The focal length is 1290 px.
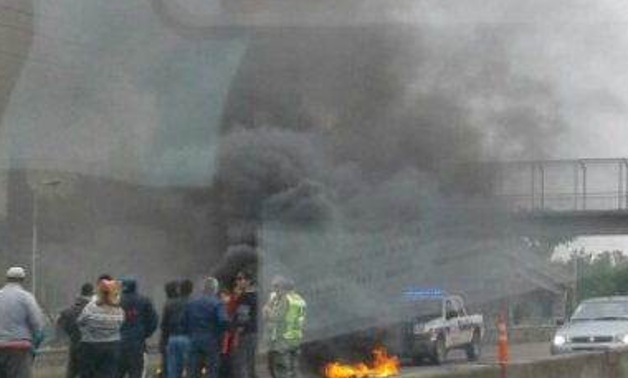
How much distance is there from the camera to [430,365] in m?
25.8

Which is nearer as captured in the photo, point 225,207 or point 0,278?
point 225,207

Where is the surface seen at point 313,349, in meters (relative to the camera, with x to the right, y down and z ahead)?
(-0.02, 2.54, 20.36)

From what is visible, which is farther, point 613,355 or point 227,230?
point 227,230

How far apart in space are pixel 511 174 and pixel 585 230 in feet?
48.6

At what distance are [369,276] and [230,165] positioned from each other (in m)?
3.41

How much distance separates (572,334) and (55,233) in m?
12.7

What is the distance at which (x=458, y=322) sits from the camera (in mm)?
26869

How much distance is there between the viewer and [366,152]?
25784 mm

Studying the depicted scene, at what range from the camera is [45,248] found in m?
31.6

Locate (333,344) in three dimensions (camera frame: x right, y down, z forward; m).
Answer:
(0.31, 2.52, 20.89)

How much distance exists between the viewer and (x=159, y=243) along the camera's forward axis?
25692mm

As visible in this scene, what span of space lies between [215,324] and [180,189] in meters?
11.0

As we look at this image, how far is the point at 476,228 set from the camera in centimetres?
2715

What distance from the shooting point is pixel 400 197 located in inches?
989

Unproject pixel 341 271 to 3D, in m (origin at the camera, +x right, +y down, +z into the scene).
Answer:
(0.48, 1.46, 22.85)

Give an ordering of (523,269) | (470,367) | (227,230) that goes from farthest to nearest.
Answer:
(523,269) → (227,230) → (470,367)

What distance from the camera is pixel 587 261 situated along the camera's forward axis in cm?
5884

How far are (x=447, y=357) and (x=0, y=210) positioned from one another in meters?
10.7

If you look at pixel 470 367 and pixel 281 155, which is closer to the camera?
pixel 470 367

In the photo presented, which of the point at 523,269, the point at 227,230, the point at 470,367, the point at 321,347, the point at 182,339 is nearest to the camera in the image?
the point at 470,367

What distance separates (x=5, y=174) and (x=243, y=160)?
17.4ft

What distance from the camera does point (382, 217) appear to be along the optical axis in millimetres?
25014
